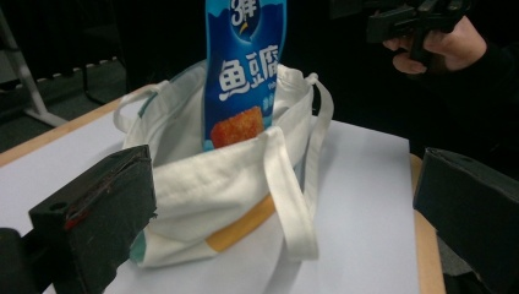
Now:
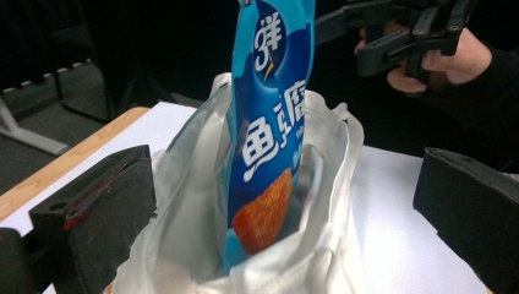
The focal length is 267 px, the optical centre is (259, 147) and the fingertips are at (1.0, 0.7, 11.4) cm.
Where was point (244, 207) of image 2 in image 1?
[219, 123]
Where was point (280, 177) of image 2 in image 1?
[251, 110]
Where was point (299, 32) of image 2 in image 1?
[271, 6]
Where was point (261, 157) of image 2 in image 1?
[234, 88]
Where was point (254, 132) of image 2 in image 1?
[229, 69]
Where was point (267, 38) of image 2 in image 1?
[245, 6]
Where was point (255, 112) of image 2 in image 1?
[230, 54]
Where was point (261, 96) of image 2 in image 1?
[236, 44]
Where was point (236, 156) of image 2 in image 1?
[213, 80]
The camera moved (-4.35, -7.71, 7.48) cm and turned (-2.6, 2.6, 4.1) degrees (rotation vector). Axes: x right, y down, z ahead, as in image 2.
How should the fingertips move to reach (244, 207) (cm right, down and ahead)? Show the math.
In image 1: (219, 123)
Lens distortion: small
Without the rotation = (219, 123) rotated by (2.6, -2.6, -4.1) degrees = (204, 114)
Parallax in y = 114 - 207 = -93 px
Pixels from centre = 114 - 147 = -33 px
Depth = (focal length * move down - pixels from centre * move ahead) / parallax = (267 * (-7.71) - (-33) * 7.48) / (-93) = (-2058.57 - (-246.84)) / (-93) = -1811.73 / (-93) = 19.5 cm
Right of the camera = (x - centre x) * depth / focal length = (244 - 259) * 19.5 / 267 = -1.1 cm
Down from the camera = (y - centre y) * depth / focal length = (207 - 147) * 19.5 / 267 = 4.4 cm
From the fingertips = (right, down, depth) - fingertips = (-1.1, 4.4, 19.5) - (1.0, 0.7, 11.4) = (-2.1, 3.7, 8.1) cm
Between the fingers? no
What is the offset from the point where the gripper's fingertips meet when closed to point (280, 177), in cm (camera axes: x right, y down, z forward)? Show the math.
In image 1: (251, 110)
Lens distortion: small
Without the rotation = (251, 110) rotated by (2.6, -2.6, -4.1) degrees = (236, 99)
Parallax in y = 99 - 177 = -78 px
Pixels from centre = 99 - 147 = -48 px
Depth = (focal length * move down - pixels from centre * move ahead) / parallax = (267 * (-7.71) - (-48) * 7.48) / (-78) = (-2058.57 - (-359.04)) / (-78) = -1699.53 / (-78) = 21.8 cm
Right of the camera = (x - centre x) * depth / focal length = (280 - 259) * 21.8 / 267 = 1.7 cm
Down from the camera = (y - centre y) * depth / focal length = (177 - 147) * 21.8 / 267 = 2.4 cm
From the fingertips = (right, down, depth) - fingertips = (1.7, 2.4, 21.8) - (1.0, 0.7, 11.4) = (0.7, 1.7, 10.4) cm
Between the fingers? no
